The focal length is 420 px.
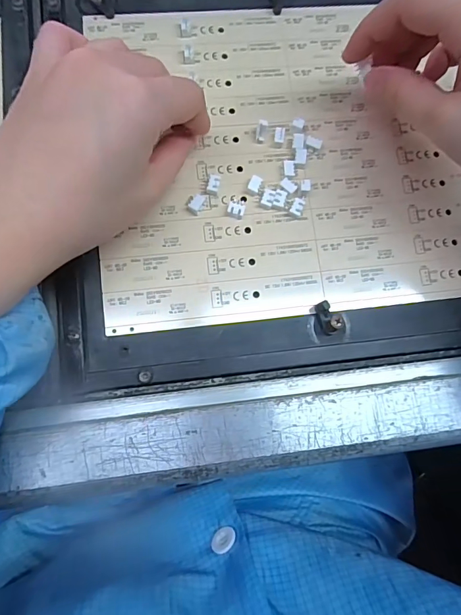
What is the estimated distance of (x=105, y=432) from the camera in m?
0.221

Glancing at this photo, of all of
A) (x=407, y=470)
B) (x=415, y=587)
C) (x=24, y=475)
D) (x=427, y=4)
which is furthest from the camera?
(x=407, y=470)

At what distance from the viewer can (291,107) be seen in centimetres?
27.3

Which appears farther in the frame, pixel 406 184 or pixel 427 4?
pixel 406 184

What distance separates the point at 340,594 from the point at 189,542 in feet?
0.396

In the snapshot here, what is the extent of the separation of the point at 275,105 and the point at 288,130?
0.022 m

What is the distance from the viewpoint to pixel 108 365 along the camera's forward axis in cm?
23.6

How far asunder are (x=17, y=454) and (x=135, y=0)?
11.36 inches

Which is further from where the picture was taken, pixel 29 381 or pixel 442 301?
pixel 442 301

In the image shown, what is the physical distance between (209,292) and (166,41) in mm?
170

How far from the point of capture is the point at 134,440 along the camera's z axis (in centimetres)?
22.1

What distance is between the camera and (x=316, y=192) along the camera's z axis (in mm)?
265

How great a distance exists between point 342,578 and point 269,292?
0.607ft

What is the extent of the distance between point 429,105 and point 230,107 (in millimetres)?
121

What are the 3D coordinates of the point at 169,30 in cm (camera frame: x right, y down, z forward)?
(-4.0, -18.3, 27.7)

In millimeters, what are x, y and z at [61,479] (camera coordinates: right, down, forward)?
(-87, 89, 216)

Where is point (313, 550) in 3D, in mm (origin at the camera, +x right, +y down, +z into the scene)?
(57, 167, 288)

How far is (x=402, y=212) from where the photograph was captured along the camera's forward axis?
266mm

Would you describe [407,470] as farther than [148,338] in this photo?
Yes

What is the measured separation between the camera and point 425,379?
0.795 ft

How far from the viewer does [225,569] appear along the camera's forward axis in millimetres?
294

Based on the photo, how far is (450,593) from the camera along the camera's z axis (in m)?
0.236

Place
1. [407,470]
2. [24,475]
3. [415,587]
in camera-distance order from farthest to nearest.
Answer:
[407,470], [415,587], [24,475]
